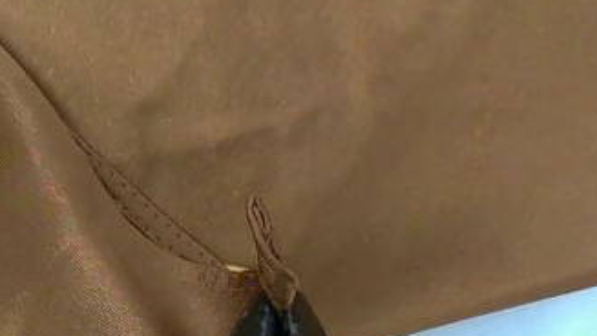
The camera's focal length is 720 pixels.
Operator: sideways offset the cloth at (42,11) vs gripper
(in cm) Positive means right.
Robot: -5.9
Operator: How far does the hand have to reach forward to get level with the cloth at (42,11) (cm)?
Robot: 7.2
